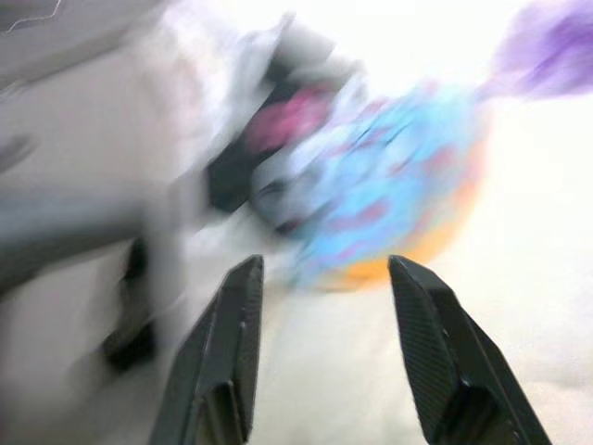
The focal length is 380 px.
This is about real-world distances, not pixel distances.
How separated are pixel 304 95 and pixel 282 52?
0.07 m

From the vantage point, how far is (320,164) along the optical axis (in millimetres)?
277

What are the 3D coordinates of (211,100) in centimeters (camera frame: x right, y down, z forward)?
(-7.6, -10.9, 33.5)

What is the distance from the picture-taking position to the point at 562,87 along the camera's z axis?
0.901 feet

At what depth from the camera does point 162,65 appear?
1.221 ft

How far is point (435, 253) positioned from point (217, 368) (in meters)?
0.18

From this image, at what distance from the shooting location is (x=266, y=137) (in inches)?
11.86

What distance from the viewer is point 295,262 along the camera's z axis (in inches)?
9.78

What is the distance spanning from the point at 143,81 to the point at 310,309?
0.28 meters

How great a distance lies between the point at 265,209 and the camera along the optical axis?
270 mm

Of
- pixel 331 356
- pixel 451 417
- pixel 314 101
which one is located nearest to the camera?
pixel 451 417

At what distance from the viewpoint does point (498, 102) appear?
28.0 centimetres

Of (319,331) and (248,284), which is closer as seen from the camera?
(248,284)

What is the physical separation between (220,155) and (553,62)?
0.27 m

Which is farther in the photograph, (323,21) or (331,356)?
(323,21)

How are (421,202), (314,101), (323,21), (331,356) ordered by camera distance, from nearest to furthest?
(331,356) < (421,202) < (314,101) < (323,21)

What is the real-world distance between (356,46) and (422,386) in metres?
0.33

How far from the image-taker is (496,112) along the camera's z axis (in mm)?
275

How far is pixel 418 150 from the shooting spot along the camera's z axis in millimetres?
268

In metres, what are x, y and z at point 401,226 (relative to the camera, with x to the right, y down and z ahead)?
(0.066, 0.003, 0.240)

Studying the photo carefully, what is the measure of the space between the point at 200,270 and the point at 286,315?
3.05 inches

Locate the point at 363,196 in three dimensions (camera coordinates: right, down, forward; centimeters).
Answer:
(4.5, -1.8, 25.7)

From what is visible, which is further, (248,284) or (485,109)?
(485,109)
